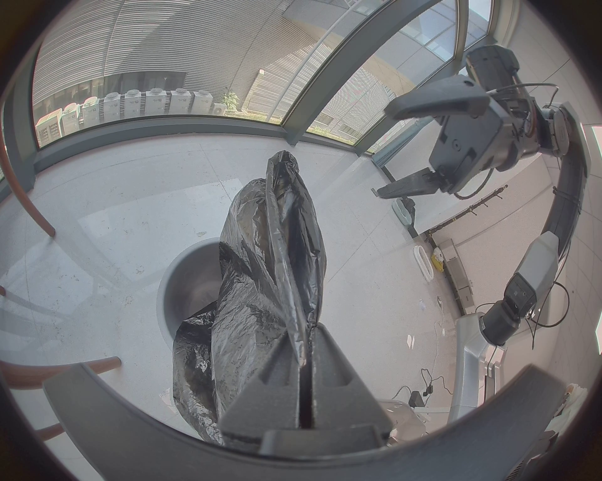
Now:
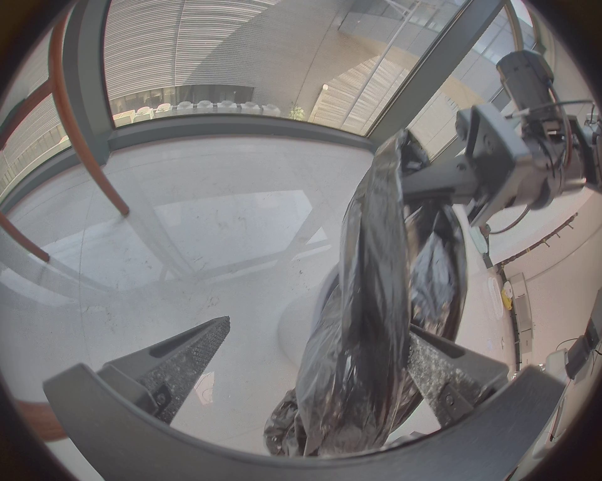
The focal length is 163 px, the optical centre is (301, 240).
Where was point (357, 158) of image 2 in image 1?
[273, 147]
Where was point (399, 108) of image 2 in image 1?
[313, 96]
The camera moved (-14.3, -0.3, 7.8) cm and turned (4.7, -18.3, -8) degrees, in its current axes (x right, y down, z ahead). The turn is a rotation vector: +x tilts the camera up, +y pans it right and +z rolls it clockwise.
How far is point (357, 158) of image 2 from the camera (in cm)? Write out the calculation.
In image 1: (273, 147)
Lens distortion: too large to triangulate
Depth by eye: about 86.7 cm
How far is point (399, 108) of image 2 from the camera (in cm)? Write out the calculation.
In image 1: (313, 96)
Lens distortion: too large to triangulate
Depth by eye: about 73.6 cm
